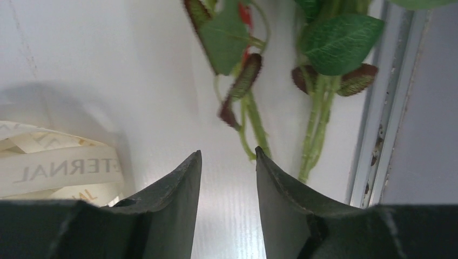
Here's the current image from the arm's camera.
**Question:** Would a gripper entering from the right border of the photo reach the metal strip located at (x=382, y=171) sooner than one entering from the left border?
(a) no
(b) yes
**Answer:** (b) yes

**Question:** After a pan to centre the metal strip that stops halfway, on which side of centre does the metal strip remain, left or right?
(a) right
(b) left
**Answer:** (a) right

